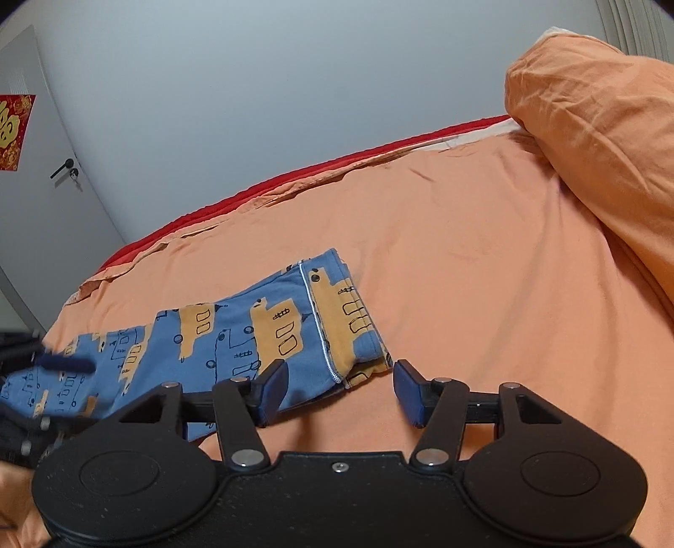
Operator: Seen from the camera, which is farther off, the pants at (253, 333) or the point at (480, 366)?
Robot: the pants at (253, 333)
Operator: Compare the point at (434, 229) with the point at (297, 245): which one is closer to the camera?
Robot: the point at (434, 229)
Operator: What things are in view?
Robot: A bed with an orange cover, a blue and yellow patterned garment, a bulky orange bundle of bedding, a door with a red decoration, a wall and a black gripper.
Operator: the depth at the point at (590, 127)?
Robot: 0.169 m
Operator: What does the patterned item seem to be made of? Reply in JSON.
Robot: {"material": "fabric"}
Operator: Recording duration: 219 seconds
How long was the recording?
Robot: 219 seconds
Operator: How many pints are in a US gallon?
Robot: There are 8 pints in a US gallon.
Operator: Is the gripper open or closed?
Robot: The gripper is open.
